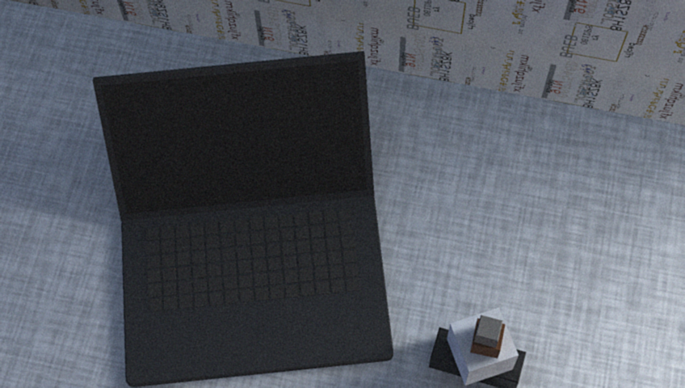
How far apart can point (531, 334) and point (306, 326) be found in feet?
0.91

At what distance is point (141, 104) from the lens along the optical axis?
1.44 m

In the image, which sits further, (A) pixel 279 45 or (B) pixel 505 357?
(A) pixel 279 45

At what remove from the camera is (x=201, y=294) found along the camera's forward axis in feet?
4.86

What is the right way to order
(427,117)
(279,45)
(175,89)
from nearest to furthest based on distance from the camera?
(175,89), (427,117), (279,45)

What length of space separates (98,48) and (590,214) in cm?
70.3

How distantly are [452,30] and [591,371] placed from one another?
510 millimetres

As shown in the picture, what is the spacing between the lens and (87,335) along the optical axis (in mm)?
1475

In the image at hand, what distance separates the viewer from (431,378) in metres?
1.45

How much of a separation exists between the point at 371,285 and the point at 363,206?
10.8 centimetres

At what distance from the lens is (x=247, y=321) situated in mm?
1466

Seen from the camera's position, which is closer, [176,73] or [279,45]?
[176,73]

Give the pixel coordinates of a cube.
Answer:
(476, 362)

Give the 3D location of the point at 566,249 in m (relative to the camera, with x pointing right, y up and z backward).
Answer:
(0.285, -0.070, -1.510)

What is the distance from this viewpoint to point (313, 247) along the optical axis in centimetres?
150.3

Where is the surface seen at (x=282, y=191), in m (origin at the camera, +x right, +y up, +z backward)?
(-0.077, 0.003, -1.519)

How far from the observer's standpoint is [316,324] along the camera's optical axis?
4.800 feet

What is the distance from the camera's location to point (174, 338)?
1.46m
